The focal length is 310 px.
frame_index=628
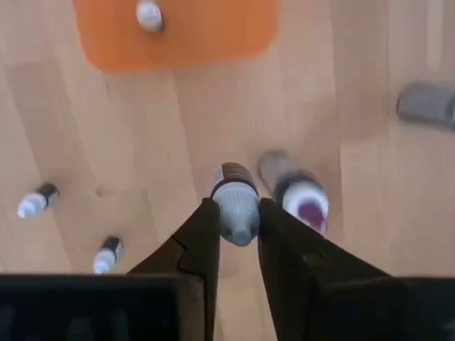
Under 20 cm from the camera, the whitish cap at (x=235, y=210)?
Yes.
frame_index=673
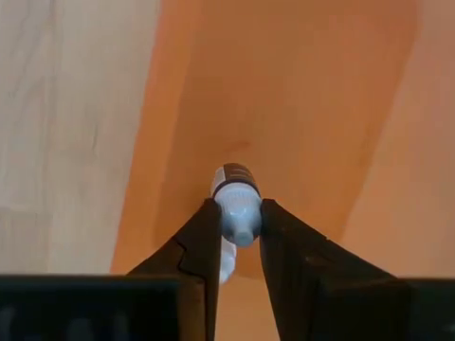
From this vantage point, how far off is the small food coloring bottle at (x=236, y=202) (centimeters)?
Around 10.2 cm.
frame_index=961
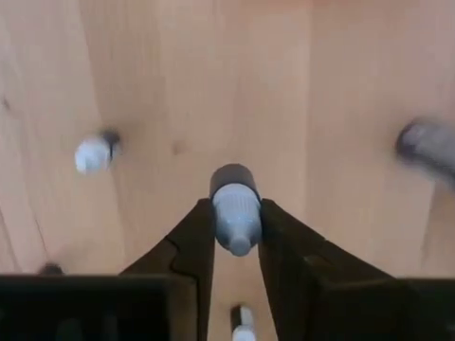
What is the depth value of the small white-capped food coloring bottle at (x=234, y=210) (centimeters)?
Around 9.7 cm.
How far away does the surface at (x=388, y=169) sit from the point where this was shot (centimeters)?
Around 22.6 cm.
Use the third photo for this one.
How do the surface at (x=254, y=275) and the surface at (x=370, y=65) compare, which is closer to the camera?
The surface at (x=370, y=65).
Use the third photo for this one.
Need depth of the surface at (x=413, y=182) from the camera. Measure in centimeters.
Around 22.9 cm.
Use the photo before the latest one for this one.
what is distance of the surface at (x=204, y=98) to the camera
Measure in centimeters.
Around 15.2 cm.
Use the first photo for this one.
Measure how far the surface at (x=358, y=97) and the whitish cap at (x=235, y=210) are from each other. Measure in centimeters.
Around 23.0 cm.
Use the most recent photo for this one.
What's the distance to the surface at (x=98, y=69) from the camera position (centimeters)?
Around 19.4 cm.
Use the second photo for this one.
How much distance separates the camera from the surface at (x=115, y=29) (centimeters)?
Around 13.9 cm.
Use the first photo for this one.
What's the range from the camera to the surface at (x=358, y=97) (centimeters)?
Around 28.3 cm.
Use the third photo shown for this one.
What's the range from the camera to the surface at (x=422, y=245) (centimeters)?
Around 24.9 cm.
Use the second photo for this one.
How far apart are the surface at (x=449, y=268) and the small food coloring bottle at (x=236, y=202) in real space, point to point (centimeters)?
Around 17.0 cm.
